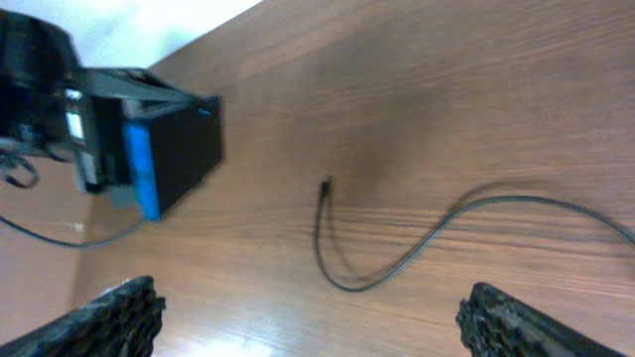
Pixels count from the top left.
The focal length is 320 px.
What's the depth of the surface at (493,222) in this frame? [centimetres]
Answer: 28 centimetres.
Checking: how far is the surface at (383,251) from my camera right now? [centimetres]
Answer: 34 centimetres.
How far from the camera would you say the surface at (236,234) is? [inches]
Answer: 19 inches.
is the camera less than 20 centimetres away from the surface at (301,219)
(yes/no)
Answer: No.
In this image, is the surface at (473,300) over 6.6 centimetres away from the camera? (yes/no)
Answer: Yes.
